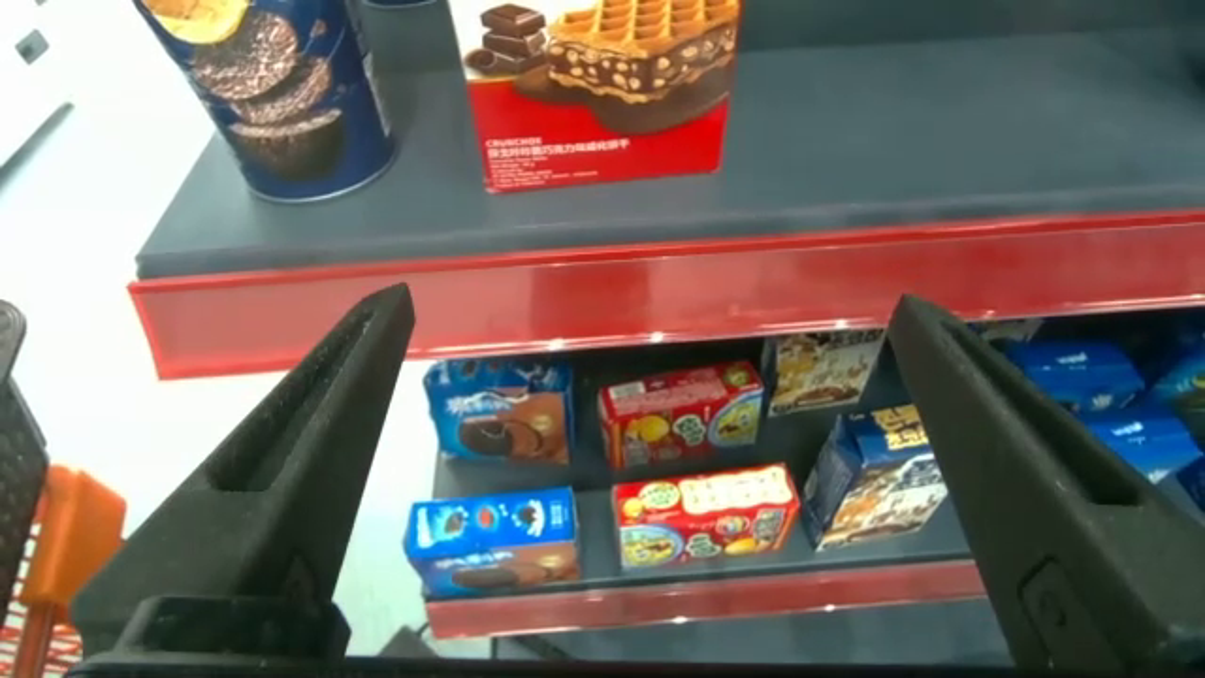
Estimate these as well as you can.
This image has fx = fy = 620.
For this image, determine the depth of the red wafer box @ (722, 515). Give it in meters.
about 0.507 meters

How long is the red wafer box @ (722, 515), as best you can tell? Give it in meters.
about 0.152 meters

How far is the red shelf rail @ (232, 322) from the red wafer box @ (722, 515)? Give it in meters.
about 0.391 meters

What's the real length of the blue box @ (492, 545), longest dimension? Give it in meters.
about 0.135 meters

